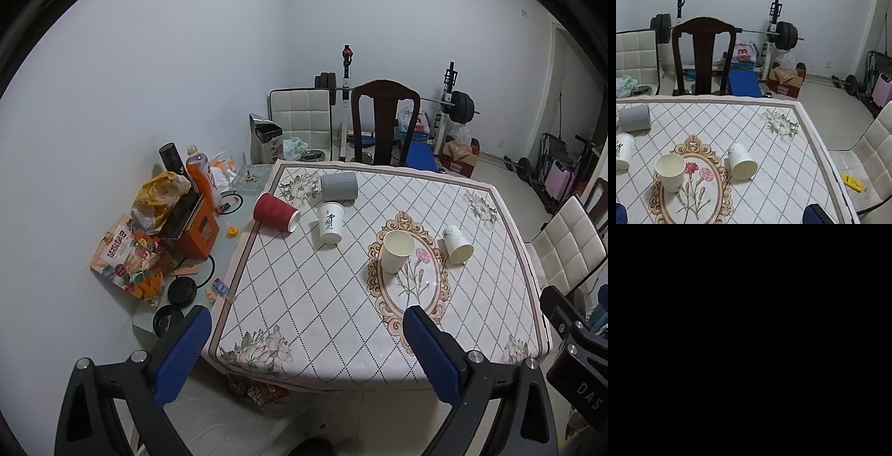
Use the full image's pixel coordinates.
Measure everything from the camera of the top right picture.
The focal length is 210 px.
Query: Now find how far the dark chair located at (704,55) is from the point at (889,123). Use feet.
Result: approx. 4.0 feet
Query: Depth estimate for the upright cream cup located at (670,172), please. Use feet.
Result: approx. 1.5 feet
Query: Camera distance of the point at (796,90), in feet?
Result: approx. 8.0 feet
Query: Let me know the depth of the dark chair located at (704,55). Use feet.
Result: approx. 4.5 feet
Query: Distance from the upright cream cup located at (670,172) to the point at (699,85), in feet?
Result: approx. 3.5 feet
Query: Need depth of the point at (841,154) from the camera. Use feet.
Result: approx. 4.0 feet
Query: Which lies at a shorter distance from the camera: the point at (685,139) or the point at (699,85)?
Result: the point at (685,139)
Query: How far from the camera would you say the point at (812,80) is, in feet?
Result: approx. 9.9 feet
